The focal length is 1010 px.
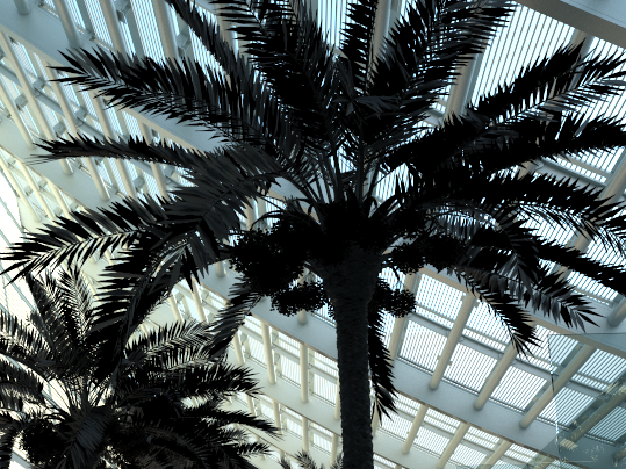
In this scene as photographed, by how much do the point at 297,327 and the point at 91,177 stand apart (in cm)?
539

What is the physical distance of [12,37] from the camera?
51.4ft

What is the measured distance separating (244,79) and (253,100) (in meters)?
0.84

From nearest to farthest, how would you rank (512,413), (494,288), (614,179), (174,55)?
(494,288)
(614,179)
(174,55)
(512,413)

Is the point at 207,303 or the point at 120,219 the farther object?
the point at 207,303

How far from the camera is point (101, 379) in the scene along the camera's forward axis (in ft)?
28.4

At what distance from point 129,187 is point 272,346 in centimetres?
568

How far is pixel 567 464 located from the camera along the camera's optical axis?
3976 mm

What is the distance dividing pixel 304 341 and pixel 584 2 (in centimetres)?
1243

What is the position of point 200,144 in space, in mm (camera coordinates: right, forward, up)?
(-1579, 14723, 1235)

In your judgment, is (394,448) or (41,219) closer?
(394,448)

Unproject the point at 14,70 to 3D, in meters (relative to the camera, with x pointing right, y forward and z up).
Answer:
(-5.02, 17.96, 2.71)

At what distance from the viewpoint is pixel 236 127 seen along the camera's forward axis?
7427 mm

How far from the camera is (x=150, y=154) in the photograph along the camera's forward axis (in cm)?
807

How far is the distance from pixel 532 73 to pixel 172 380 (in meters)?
8.21

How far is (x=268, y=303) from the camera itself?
20215 millimetres

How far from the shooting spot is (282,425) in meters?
31.5

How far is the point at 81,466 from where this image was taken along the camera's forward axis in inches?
511

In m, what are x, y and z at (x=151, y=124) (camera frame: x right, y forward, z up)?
(-2.29, 14.98, 1.53)

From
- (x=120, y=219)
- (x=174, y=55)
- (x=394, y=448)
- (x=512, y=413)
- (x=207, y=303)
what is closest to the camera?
(x=120, y=219)

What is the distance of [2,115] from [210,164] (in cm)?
1648

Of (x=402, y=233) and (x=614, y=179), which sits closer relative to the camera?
(x=402, y=233)

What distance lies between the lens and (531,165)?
11.1m
